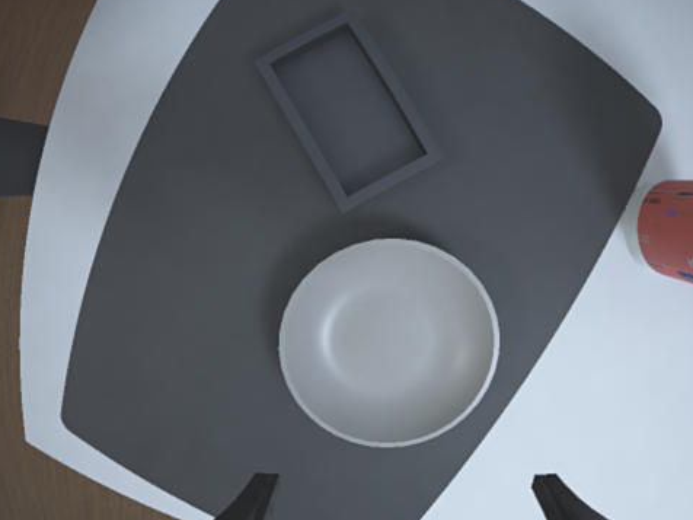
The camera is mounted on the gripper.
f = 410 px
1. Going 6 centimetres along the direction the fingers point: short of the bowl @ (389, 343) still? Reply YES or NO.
YES
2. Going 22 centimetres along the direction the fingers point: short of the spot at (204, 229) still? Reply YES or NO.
NO
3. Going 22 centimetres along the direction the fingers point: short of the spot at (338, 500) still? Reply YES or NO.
NO
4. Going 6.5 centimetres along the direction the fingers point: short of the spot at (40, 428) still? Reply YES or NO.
YES
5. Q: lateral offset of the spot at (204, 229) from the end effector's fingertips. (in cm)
11.1 centimetres to the left
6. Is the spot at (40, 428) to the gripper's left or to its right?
left
